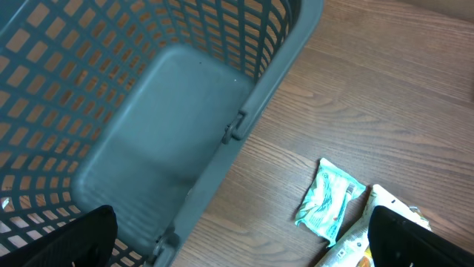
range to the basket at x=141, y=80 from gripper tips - 44.2 centimetres.
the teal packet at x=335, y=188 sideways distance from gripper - 16.2 centimetres right.
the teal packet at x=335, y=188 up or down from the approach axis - Down.
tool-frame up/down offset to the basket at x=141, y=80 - 4.0 centimetres down.
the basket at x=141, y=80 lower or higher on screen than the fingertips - Higher.
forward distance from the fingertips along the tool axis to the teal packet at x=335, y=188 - 25.0 centimetres.
